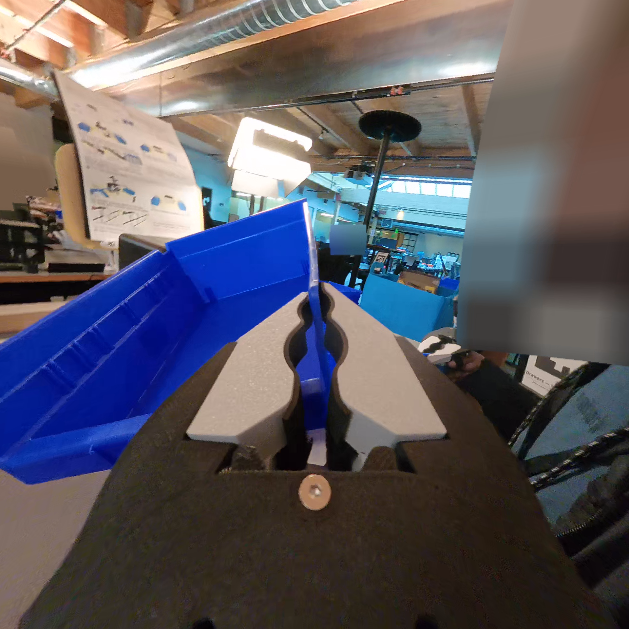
* **measured depth of point (211, 16) (centimeters):** 226
* **lens-to-point (394, 563) distance (centimeters):** 4
* **viewer distance to point (253, 20) (centimeters):** 210
* **camera distance point (446, 66) minus point (418, 285) (centimeters):** 73
* **deeper of point (81, 422) and point (395, 108):** point (395, 108)
* **d(point (253, 20), point (81, 422)) (centimeters):** 310
